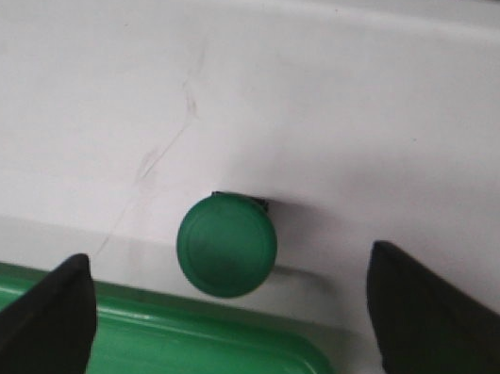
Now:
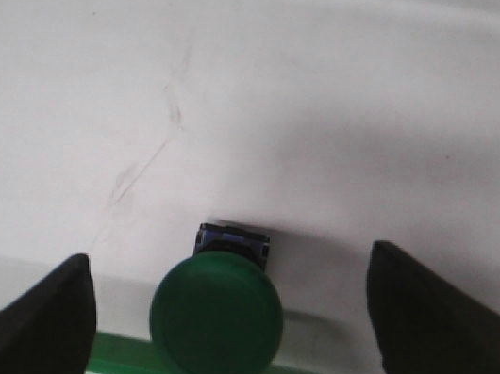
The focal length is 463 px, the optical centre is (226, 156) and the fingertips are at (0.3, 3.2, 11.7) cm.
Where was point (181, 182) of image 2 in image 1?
[196, 161]
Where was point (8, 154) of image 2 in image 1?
[52, 140]
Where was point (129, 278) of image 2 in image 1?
[152, 241]
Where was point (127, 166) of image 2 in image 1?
[151, 148]
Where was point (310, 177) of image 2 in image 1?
[303, 157]
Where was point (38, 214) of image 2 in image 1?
[77, 188]
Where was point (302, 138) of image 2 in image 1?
[296, 126]
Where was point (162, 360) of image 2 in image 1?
[186, 273]
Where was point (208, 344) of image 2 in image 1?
[221, 260]
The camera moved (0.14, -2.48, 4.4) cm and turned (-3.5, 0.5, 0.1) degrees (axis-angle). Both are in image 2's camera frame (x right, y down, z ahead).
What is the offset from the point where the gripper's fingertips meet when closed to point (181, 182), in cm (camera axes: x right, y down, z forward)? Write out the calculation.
In image 1: (196, 161)
Lens distortion: small
Without the rotation = (196, 161) rotated by (3.5, -0.5, -0.1) degrees = (192, 133)
Parallax in y = 133 - 182 = -49 px
Pixels from centre = 133 - 156 = -23 px
Depth = (focal length * move down - pixels from centre * move ahead) / parallax = (463 * (-2.48) - (-23) * 4.4) / (-49) = (-1148.24 - (-101.2)) / (-49) = -1047.04 / (-49) = 21.4 cm
Right of the camera = (x - centre x) * depth / focal length = (181 - 226) * 21.4 / 463 = -2.1 cm
Down from the camera = (y - centre y) * depth / focal length = (182 - 156) * 21.4 / 463 = 1.2 cm
Offset = (right, down, depth) - fingertips = (-2.1, 1.2, 21.4) - (0.3, 3.2, 11.7) = (-2.4, -2.0, 9.7) cm
Between the fingers? no
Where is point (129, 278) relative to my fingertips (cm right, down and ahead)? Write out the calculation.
In image 1: (152, 241)
Lens distortion: small
Without the rotation = (152, 241) rotated by (3.5, -0.5, -0.1) degrees = (149, 212)
Parallax in y = 212 - 278 = -66 px
Pixels from centre = 212 - 156 = 56 px
Depth = (focal length * move down - pixels from centre * move ahead) / parallax = (463 * (-2.48) - 56 * 4.4) / (-66) = (-1148.24 - 246.4) / (-66) = -1394.64 / (-66) = 21.1 cm
Right of the camera = (x - centre x) * depth / focal length = (129 - 226) * 21.1 / 463 = -4.4 cm
Down from the camera = (y - centre y) * depth / focal length = (278 - 156) * 21.1 / 463 = 5.6 cm
Offset = (right, down, depth) - fingertips = (-4.4, 5.6, 21.1) - (0.3, 3.2, 11.7) = (-4.7, 2.4, 9.4) cm
Between the fingers? no
